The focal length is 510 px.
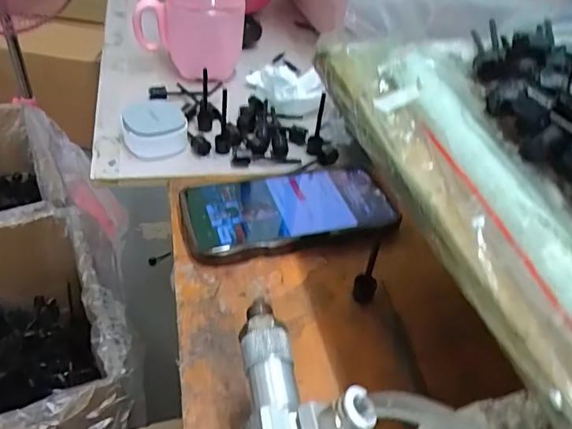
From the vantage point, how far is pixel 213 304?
0.341 metres

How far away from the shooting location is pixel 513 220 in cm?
20.1

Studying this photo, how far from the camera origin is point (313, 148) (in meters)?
0.480

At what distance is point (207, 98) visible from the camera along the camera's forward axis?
50.7 cm

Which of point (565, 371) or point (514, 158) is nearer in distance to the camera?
point (565, 371)

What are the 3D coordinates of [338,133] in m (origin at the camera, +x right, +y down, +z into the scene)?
(0.050, -0.077, 0.490)

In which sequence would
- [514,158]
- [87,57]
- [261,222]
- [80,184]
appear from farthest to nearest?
[87,57]
[80,184]
[261,222]
[514,158]

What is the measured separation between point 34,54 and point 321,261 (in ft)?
4.158

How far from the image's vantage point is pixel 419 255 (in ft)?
1.257

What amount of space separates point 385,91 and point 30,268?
2.192 feet

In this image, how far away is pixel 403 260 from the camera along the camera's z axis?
0.383m

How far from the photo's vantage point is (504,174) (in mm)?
219

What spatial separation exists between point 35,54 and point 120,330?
1.017 metres

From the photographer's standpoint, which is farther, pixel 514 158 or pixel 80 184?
pixel 80 184

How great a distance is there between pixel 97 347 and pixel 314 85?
39.5 cm

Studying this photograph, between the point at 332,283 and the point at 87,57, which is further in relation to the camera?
the point at 87,57

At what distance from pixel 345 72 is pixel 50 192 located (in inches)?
24.32

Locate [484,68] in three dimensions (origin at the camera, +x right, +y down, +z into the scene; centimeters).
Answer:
(11.1, -8.2, 28.9)

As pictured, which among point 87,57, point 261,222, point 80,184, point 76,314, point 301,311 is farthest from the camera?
point 87,57

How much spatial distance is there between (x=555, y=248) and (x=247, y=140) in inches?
12.61

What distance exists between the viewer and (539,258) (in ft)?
0.611

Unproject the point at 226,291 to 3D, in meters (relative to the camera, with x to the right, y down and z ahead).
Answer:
(-0.040, 0.052, 0.349)

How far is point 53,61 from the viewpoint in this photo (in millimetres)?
1348
